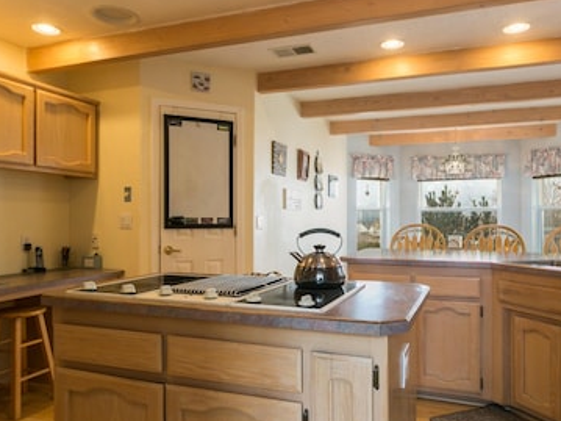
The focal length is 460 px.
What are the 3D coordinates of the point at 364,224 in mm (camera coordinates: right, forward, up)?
(1388, 7344, -232)

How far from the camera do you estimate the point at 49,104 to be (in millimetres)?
3424

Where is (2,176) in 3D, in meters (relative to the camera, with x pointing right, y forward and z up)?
(-1.95, 3.43, 0.24)

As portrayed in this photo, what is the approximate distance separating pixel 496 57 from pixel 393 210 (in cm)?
425

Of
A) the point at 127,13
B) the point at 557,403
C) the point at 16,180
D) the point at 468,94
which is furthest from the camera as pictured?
the point at 468,94

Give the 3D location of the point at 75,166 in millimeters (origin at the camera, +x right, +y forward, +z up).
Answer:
(-1512, 3581, 322)

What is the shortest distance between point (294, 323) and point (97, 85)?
324 cm

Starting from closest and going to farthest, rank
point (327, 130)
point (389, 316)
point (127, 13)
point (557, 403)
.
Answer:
point (389, 316), point (557, 403), point (127, 13), point (327, 130)

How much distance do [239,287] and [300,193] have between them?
3.63 meters

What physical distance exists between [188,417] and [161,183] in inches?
100

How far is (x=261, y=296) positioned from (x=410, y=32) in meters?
2.49

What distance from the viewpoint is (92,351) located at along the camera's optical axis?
5.14 ft

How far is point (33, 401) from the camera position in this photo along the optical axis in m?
3.13

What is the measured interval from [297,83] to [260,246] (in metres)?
1.48

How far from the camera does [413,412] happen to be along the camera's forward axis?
1.55 metres

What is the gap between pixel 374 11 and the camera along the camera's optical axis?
2.54 metres

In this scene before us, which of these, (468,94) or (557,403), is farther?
(468,94)

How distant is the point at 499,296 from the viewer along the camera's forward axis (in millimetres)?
2624

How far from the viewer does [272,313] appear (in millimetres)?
1284

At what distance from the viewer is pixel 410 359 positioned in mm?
1496

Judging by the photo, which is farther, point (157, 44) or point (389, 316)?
point (157, 44)

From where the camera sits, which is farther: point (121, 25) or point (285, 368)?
point (121, 25)

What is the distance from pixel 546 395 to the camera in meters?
2.31
